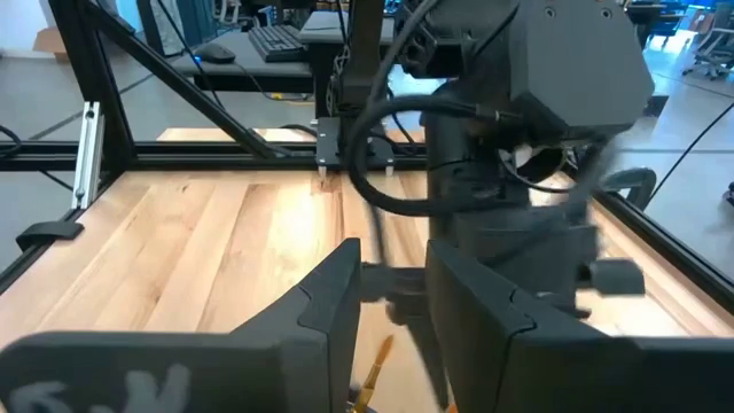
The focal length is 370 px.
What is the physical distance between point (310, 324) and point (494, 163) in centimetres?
18.0

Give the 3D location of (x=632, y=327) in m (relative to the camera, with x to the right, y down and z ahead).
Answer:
(0.260, 0.115, 0.356)

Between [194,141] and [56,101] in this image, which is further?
[56,101]

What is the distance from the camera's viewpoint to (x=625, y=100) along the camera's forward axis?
159 millimetres

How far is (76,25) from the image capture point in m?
0.461

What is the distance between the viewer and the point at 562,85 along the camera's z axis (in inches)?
6.13

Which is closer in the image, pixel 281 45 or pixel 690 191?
pixel 281 45

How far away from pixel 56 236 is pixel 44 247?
1.6 cm

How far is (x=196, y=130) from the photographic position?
0.706 meters

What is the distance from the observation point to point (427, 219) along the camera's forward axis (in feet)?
1.628

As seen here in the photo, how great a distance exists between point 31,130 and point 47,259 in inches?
122.48

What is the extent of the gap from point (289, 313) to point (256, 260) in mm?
366

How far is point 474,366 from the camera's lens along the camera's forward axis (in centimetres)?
7.1

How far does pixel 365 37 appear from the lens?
48.1 cm

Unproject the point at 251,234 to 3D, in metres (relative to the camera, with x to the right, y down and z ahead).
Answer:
(-0.137, 0.032, 0.453)

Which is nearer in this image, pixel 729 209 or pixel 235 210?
pixel 235 210

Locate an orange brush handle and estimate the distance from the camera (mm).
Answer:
(374, 369), 304 mm

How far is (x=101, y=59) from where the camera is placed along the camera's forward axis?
491mm
